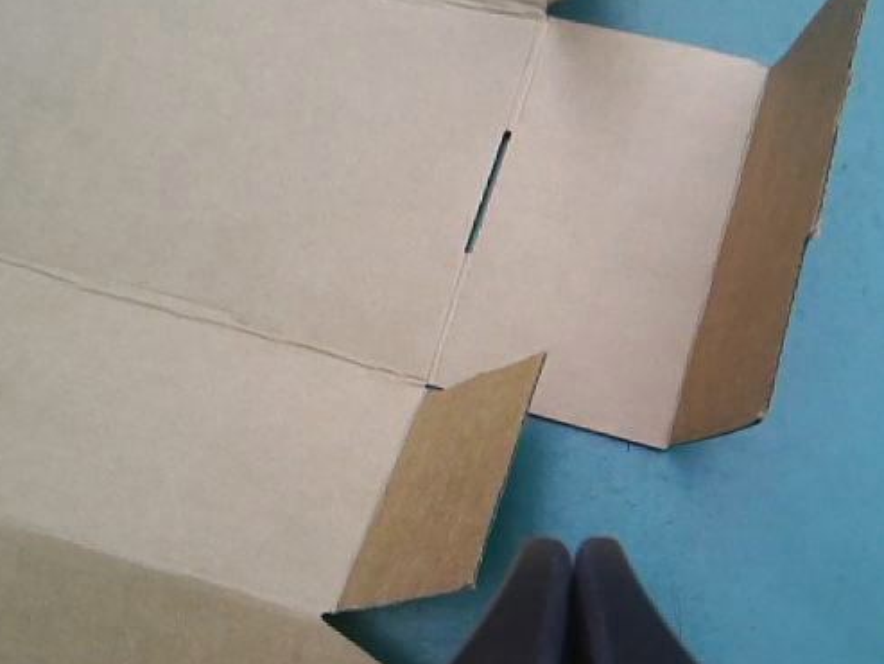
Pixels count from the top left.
how much to nudge the hand left or right for the box at column 307, row 218
Give it in m. Just the number. Use signs: + is right. Answer: -0.112
